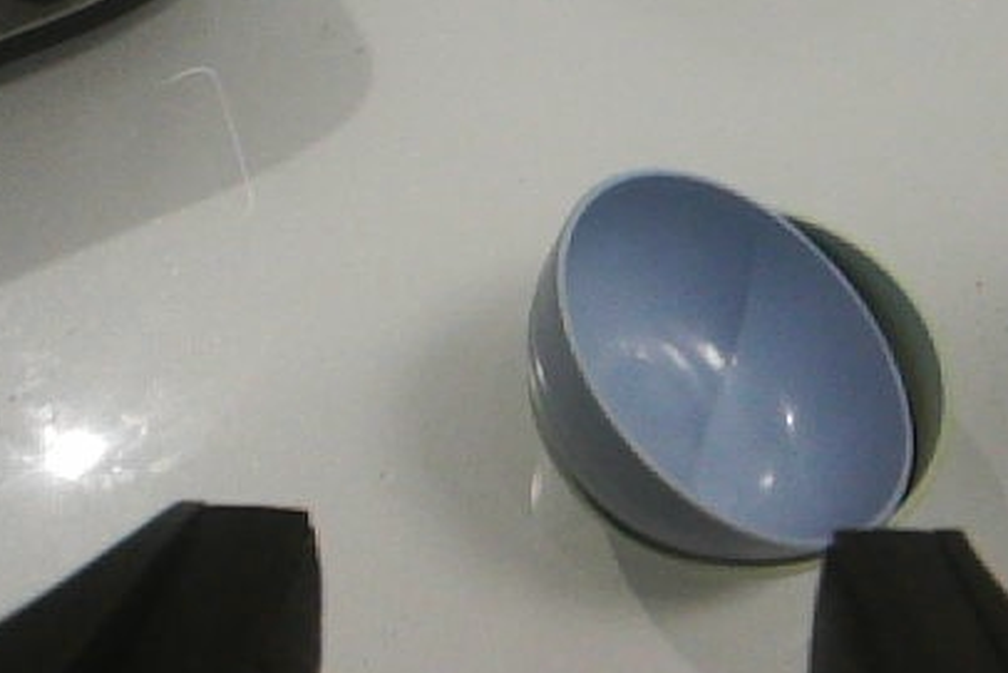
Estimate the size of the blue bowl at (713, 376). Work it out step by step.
Physical size ≈ 13.2 cm
Opposite edges: (536, 288), (907, 474)
Size in pixels = √((907 - 536)² + (474 - 288)²) = 415 px
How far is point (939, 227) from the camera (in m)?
0.49
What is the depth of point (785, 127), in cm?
51.3
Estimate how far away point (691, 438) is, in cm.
41.9
